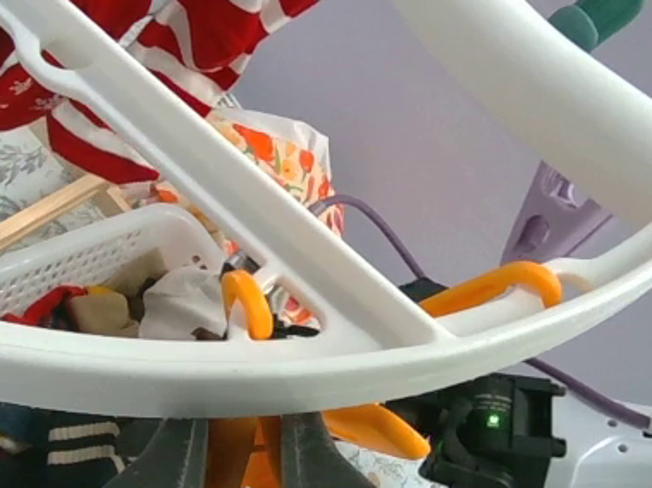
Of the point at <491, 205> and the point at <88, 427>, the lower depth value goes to the point at <88, 427>.
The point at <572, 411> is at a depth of 49.0cm.
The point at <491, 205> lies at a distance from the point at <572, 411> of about 43.6cm.
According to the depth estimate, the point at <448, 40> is 17.3cm from the camera.
